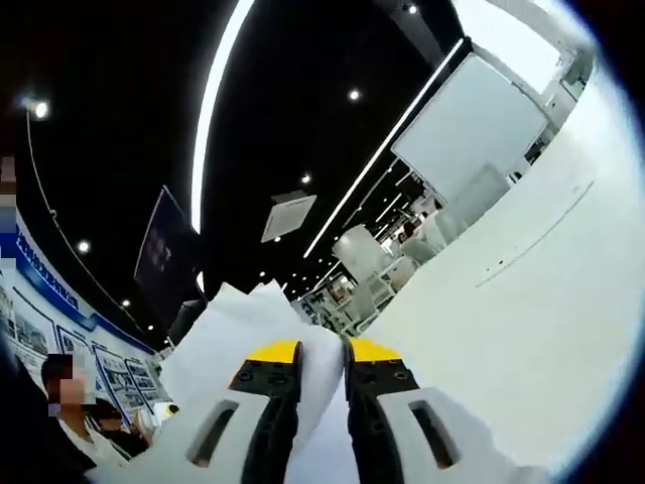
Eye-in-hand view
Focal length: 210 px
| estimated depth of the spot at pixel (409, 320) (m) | 0.5 |
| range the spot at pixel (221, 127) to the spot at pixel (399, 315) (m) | 2.4 |
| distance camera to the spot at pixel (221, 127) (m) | 1.9 |
